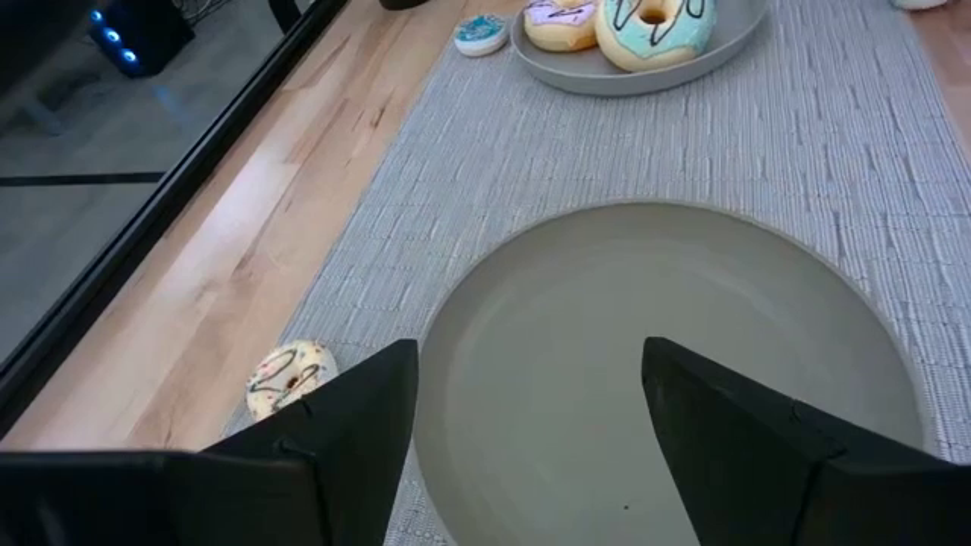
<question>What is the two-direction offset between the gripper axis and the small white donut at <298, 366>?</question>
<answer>11.1 cm to the left, 7.6 cm down</answer>
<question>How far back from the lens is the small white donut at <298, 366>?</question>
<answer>Approx. 25.7 cm</answer>
